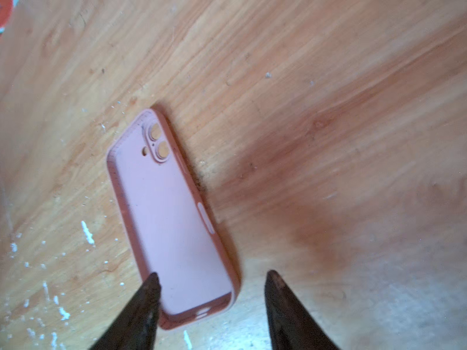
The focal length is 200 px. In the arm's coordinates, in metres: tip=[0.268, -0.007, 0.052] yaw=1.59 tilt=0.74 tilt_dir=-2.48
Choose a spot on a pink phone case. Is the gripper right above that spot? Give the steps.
Pink phone case: at (176, 243)
Where the gripper would land: (239, 257)
Gap right in the image ≈ -0.050 m
Gap up in the image ≈ 0.003 m
Image right, in the arm's axes = (cos(yaw), sin(yaw)) = (cos(1.59), sin(1.59)) = (-0.019, 1.000)
Image up, in the arm's axes = (-sin(yaw), cos(yaw)) = (-1.000, -0.019)
Move = gap right × image right + gap up × image up = -0.050 × (-0.019, 1.000) + 0.003 × (-1.000, -0.019) = (-0.002, -0.050) m
New position = tip + move = (0.268, -0.007) + (-0.002, -0.050) = (0.266, -0.057) m
Distance to move = √((-0.002)² + (-0.050)²) = 0.050 m
Lined up (within 0.02 m)? 0.050 ≥ 0.02, so no
